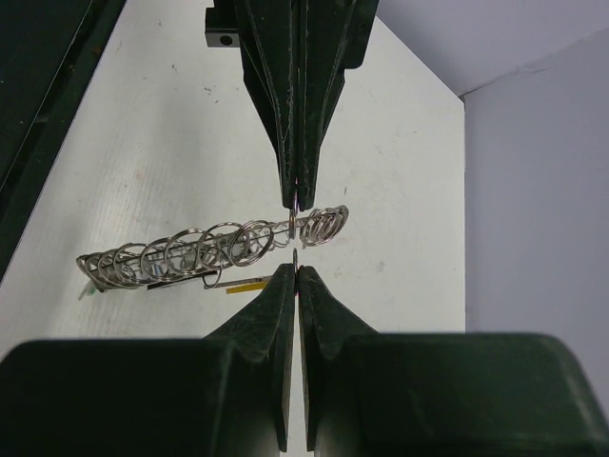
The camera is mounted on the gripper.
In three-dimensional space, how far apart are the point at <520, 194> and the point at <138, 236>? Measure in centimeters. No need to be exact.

70

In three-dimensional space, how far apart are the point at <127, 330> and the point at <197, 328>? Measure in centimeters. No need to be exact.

7

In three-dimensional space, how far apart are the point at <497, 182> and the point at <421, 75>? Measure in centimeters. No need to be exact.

27

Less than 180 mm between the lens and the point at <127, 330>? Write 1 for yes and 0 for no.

0

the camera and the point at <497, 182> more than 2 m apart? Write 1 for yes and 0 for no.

0

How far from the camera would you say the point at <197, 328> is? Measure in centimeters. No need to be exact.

37

